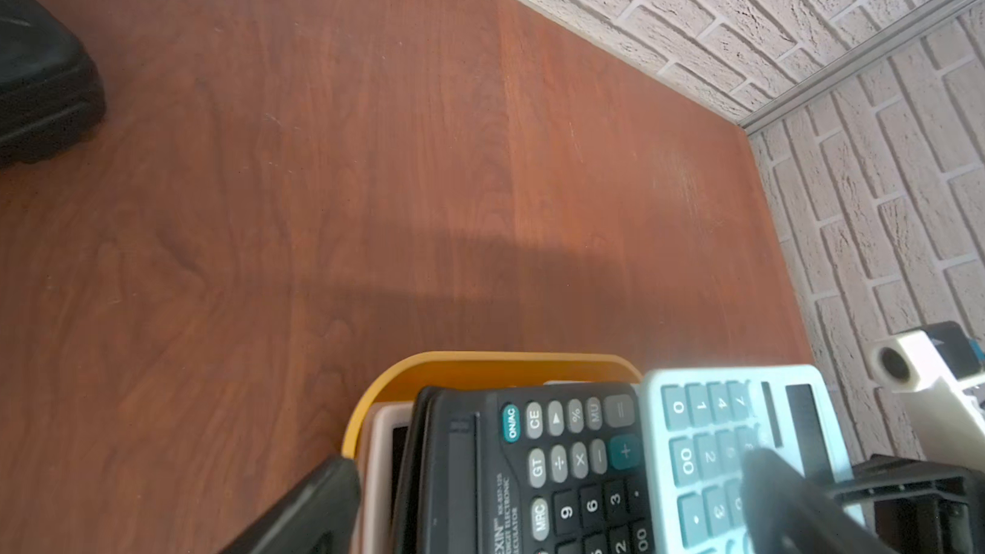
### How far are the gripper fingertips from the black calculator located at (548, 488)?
Around 133 mm

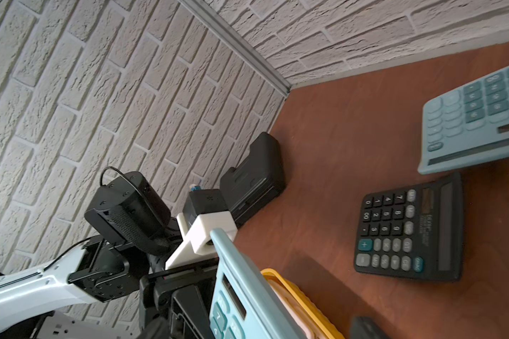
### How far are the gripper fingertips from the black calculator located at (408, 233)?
Around 282 mm

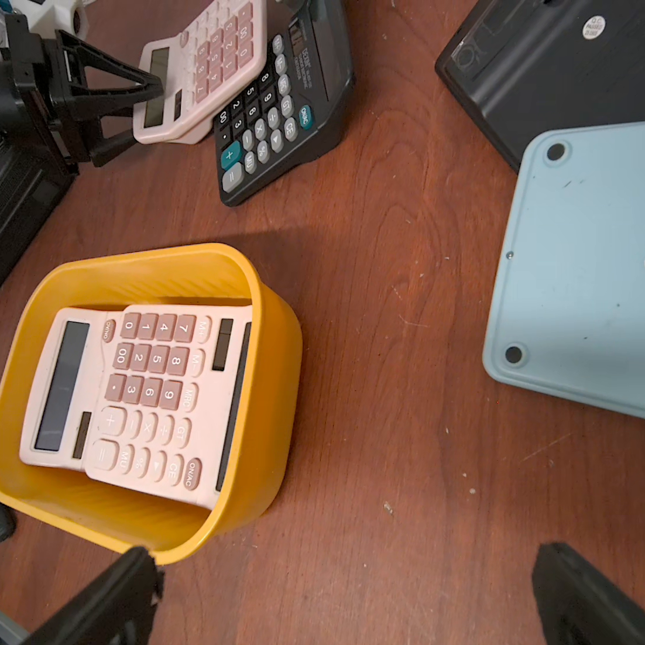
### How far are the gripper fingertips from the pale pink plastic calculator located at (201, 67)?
Around 380 mm

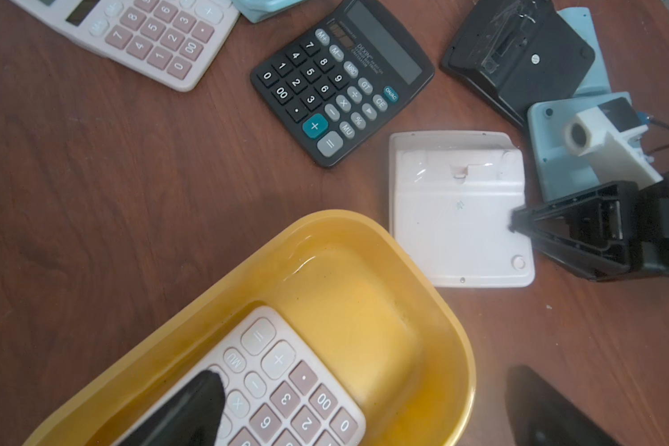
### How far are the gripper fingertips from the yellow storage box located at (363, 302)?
Around 159 mm

